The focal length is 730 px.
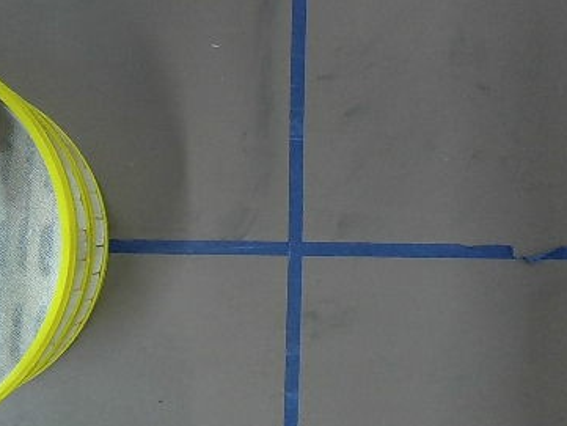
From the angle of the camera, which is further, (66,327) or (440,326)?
(440,326)

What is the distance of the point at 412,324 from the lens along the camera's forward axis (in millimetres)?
520

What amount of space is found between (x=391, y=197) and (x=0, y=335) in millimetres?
278

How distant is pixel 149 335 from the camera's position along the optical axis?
1.640ft

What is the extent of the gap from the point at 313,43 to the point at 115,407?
0.29 m

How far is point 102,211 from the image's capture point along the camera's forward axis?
0.48 meters

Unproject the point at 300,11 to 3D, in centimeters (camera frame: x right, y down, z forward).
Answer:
(1.1, -14.0, 51.8)

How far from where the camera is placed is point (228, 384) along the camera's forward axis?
0.51 metres

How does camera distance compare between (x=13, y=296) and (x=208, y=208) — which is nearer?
(x=13, y=296)

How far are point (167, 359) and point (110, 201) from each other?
0.12 meters

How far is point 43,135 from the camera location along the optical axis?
1.234ft

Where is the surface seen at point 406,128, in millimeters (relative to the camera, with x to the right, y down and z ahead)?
(85, -59, 524)

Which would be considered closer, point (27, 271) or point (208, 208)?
point (27, 271)

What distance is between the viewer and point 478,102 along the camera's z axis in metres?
0.53

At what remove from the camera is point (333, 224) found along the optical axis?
0.52m

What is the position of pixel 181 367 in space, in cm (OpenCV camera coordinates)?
(-7.2, 10.8, 50.1)

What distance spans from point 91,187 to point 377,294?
0.21 metres

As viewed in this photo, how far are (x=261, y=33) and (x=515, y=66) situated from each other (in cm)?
17.9

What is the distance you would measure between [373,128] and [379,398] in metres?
0.19

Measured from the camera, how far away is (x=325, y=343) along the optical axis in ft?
1.68

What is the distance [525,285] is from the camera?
52.9 centimetres
